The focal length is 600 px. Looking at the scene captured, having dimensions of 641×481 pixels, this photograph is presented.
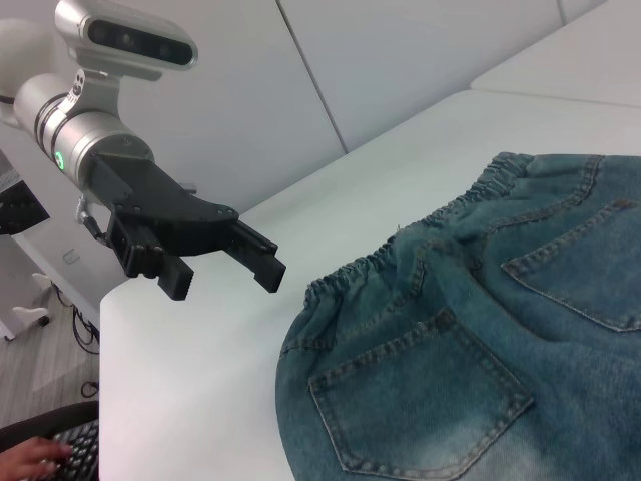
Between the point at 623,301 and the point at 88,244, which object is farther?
the point at 88,244

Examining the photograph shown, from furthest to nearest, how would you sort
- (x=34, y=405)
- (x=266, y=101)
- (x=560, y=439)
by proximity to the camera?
(x=34, y=405) → (x=266, y=101) → (x=560, y=439)

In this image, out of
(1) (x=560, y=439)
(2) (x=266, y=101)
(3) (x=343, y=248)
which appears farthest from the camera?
(2) (x=266, y=101)

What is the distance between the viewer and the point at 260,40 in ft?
2.49

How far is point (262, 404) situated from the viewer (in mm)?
443

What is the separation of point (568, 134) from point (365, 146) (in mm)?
311

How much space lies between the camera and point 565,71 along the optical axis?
0.75 metres

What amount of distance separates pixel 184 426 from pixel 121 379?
141 mm

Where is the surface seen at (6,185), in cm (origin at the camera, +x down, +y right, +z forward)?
(-13.4, -76.3, 145.9)

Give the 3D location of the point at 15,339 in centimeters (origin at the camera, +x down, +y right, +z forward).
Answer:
(44.4, -142.5, 280.4)

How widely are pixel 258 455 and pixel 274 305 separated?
0.19 m

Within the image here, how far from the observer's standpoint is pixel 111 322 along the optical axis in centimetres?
70.9

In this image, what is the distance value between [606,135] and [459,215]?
16.3cm

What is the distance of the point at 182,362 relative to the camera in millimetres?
551

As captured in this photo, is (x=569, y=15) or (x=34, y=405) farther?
(x=34, y=405)

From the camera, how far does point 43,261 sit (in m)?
1.54

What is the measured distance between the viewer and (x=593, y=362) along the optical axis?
314 mm

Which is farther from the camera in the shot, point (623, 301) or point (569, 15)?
point (569, 15)

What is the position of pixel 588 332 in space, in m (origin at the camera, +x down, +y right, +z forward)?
(0.052, 0.151, 0.354)

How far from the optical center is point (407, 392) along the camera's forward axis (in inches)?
14.63

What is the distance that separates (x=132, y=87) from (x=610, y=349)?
0.61m

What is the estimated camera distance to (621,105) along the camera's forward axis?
59.9 cm

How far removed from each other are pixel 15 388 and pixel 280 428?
2.32 meters
